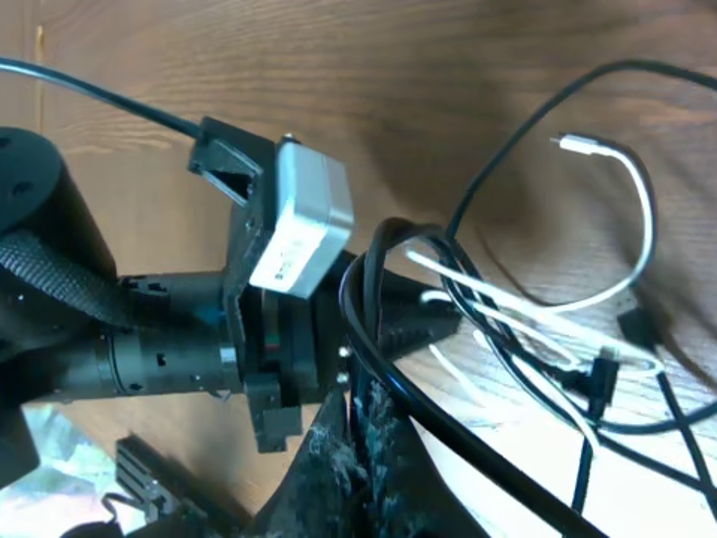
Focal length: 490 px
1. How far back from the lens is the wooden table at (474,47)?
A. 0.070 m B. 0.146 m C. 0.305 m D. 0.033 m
C
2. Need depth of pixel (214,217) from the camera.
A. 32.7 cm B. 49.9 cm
B
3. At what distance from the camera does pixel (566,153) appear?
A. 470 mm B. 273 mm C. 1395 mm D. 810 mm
B
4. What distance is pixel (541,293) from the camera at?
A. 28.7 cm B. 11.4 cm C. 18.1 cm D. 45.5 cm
A
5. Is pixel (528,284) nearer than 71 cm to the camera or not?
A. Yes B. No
A
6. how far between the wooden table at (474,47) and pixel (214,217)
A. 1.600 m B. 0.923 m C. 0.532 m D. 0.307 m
D
